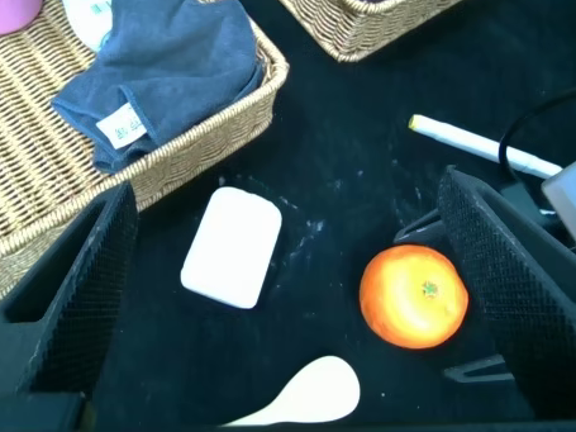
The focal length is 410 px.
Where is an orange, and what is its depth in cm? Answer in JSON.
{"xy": [413, 297], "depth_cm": 28.0}
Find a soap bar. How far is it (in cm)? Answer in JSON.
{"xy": [232, 247], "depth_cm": 30.6}
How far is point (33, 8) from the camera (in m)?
0.37
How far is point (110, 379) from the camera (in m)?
0.28
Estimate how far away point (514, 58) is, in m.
0.45
